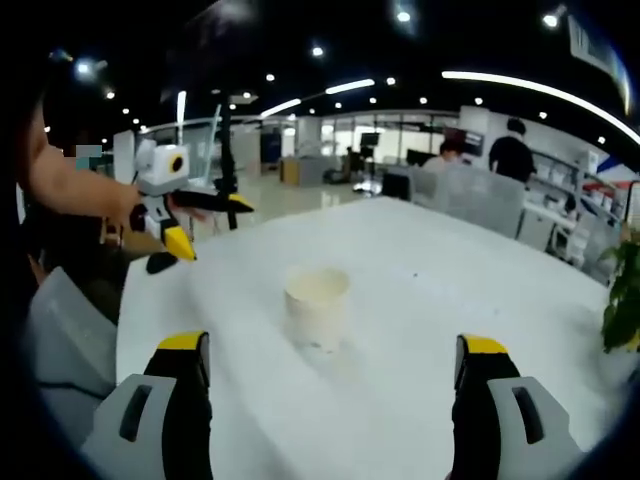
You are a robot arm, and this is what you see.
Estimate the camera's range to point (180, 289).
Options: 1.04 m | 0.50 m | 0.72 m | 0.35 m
0.35 m
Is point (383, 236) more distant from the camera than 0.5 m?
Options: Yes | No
Yes
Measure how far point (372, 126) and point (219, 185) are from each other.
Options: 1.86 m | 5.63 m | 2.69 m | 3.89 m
5.63 m
